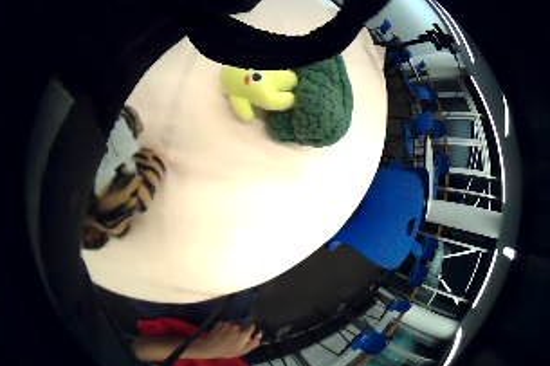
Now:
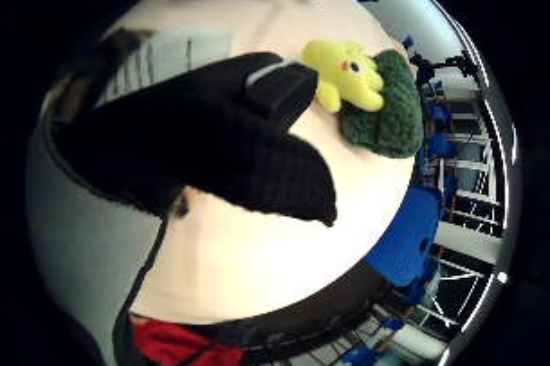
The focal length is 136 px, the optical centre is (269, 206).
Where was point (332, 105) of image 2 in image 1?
[246, 114]
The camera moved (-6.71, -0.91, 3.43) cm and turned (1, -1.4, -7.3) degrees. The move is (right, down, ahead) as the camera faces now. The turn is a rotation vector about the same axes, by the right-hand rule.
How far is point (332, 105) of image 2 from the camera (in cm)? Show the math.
In image 1: (246, 114)
Lens distortion: too large to triangulate
Depth by eye ≈ 10.1 cm
